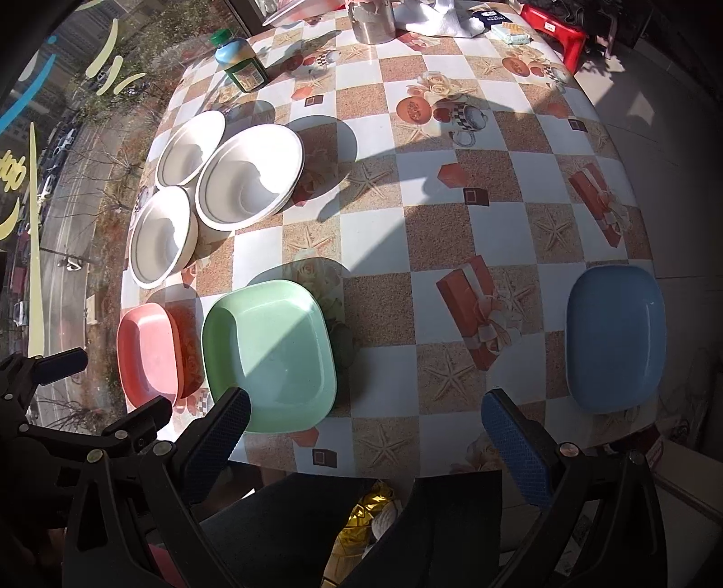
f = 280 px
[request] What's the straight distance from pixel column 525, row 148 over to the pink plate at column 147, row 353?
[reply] Close to 536 millimeters.
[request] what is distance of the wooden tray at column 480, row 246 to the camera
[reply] I don't see a wooden tray.
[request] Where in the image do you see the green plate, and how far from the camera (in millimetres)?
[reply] column 270, row 355, 259 millimeters
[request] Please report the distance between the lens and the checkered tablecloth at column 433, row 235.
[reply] The depth is 246 millimeters.
